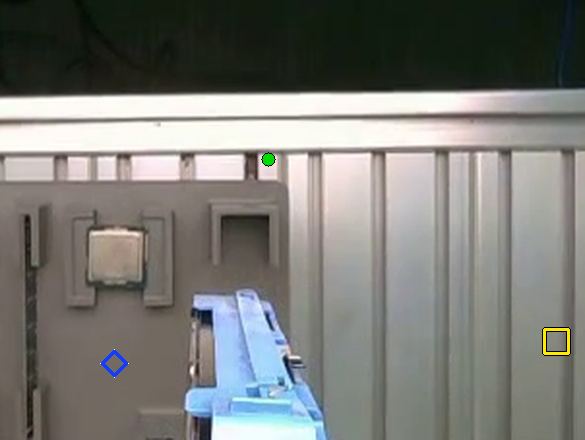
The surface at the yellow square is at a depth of 0.51 meters.
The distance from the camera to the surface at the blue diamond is 0.47 meters.
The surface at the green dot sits 0.48 meters from the camera.
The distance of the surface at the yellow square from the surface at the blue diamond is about 0.28 meters.
